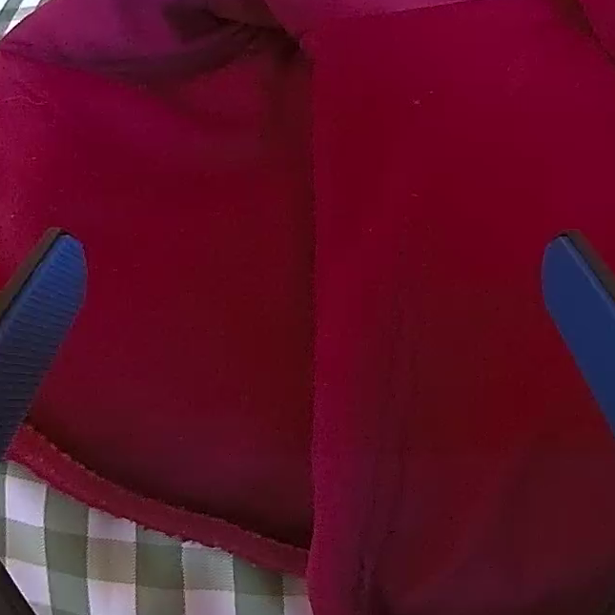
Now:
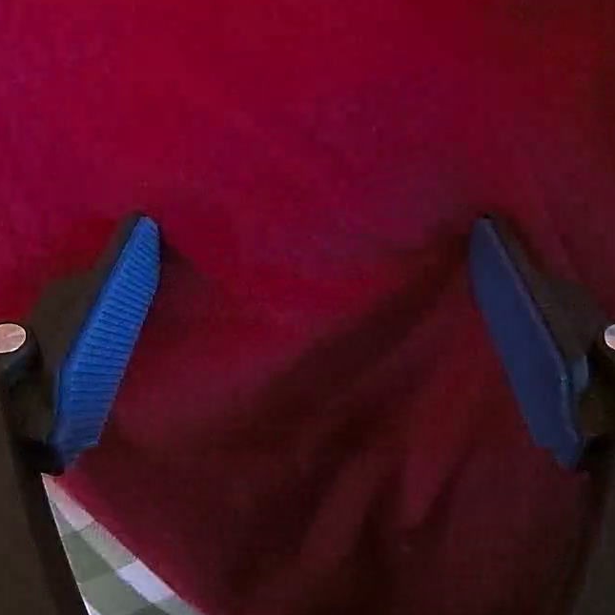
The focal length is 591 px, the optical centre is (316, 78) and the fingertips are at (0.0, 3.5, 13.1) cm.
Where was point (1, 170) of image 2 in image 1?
[395, 364]
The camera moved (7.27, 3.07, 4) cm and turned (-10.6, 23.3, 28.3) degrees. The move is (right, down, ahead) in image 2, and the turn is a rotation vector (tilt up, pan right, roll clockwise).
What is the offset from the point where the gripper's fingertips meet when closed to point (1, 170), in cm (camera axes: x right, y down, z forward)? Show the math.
Same point in image 1: (395, 364)
Lens distortion: too large to triangulate
Depth by eye ≈ 13.1 cm
Right of the camera ≈ -7.9 cm
Down from the camera ≈ 2.3 cm
Offset = (right, down, depth) - fingertips = (-7.9, 2.3, 13.1) - (0.0, 3.5, 13.1) = (-7.9, -1.2, 0.0) cm
If I closed now, would that point be between the fingertips? no
